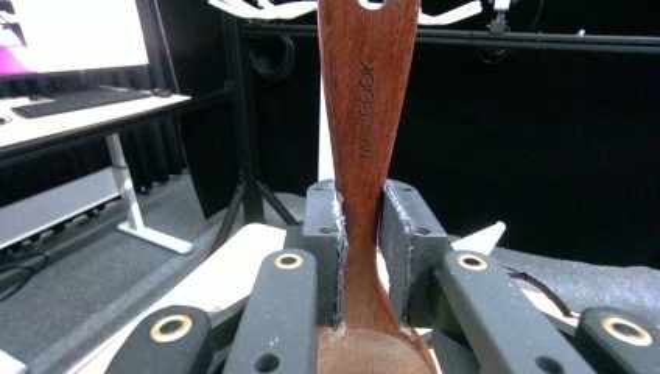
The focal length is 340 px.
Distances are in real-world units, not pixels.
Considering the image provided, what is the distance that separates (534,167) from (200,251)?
1.552 m

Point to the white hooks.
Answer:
(266, 11)

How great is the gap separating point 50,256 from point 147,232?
0.441 m

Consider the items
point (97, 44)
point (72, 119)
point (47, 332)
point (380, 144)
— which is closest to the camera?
point (380, 144)

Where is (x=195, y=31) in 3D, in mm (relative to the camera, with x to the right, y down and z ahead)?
(-516, -594, 1285)

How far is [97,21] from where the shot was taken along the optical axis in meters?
1.500

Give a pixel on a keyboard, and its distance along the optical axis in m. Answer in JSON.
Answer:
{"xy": [80, 102], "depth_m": 1.281}

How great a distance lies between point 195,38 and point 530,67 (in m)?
1.202

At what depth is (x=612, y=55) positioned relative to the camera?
3.351 feet

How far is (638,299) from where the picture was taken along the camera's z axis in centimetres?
141.0

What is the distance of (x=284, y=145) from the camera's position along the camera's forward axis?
1.546 meters

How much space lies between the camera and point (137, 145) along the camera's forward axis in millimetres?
2184

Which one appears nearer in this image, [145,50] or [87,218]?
[145,50]

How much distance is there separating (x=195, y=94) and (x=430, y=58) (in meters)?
0.929

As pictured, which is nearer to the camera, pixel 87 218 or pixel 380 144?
pixel 380 144

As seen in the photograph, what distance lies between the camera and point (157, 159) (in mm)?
2358

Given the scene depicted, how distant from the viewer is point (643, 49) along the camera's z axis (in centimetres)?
92.9

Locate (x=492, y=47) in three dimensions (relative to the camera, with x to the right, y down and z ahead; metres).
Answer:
(0.527, -0.453, 1.090)

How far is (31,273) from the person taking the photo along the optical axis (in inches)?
60.93
